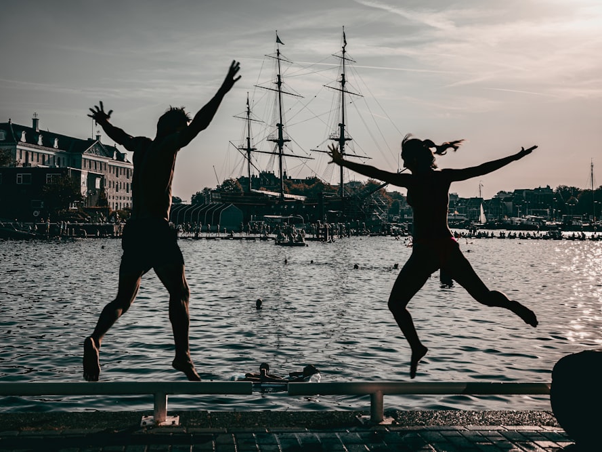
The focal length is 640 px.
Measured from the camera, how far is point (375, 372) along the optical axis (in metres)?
14.6

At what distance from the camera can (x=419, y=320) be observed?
23935mm

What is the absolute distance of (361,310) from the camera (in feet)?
87.6

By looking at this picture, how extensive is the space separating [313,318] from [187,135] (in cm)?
1962

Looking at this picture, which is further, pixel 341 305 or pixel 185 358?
pixel 341 305

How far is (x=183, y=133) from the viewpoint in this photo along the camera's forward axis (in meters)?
5.09

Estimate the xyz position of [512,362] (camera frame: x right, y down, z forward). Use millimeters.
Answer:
(5361, 3461, 16122)

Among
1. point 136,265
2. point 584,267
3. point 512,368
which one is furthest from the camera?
point 584,267

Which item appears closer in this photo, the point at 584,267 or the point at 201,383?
the point at 201,383

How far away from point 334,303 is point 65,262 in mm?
30723

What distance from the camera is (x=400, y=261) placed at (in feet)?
201

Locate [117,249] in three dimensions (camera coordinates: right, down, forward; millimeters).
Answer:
(-21307, 2676, 74011)

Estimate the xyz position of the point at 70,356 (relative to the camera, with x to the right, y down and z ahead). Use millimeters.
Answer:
(-5715, 3228, 15823)

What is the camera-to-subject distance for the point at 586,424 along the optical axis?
185 inches

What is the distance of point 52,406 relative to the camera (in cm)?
1142

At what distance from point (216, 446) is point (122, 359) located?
1115 centimetres

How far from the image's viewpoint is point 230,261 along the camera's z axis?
55722 mm

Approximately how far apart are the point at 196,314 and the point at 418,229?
20028mm

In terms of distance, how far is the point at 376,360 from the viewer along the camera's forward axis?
16.0 meters

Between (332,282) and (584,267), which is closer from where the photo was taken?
(332,282)

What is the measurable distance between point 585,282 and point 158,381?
4551cm

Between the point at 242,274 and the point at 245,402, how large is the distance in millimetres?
31065

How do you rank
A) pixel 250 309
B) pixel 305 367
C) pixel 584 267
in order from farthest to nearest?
1. pixel 584 267
2. pixel 250 309
3. pixel 305 367
